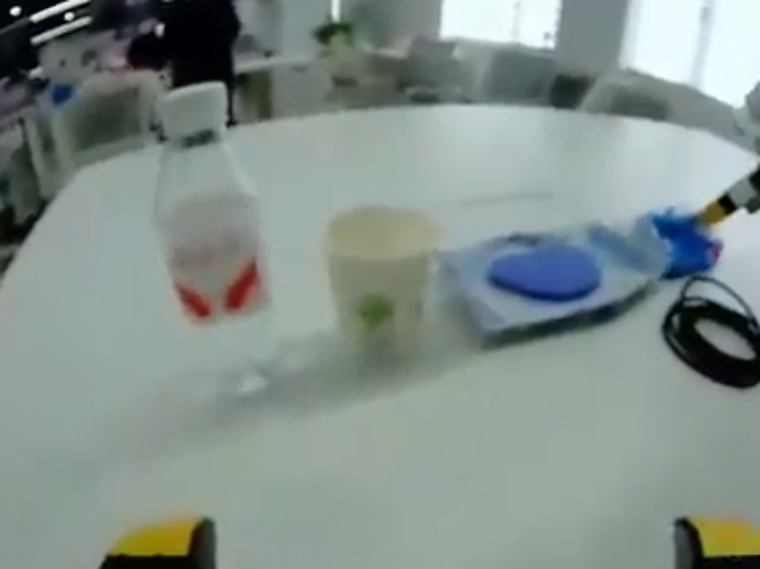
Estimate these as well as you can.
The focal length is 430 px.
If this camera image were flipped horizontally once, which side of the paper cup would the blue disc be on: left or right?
left
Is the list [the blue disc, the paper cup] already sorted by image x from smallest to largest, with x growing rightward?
no
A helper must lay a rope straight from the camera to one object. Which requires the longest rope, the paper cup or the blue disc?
the blue disc
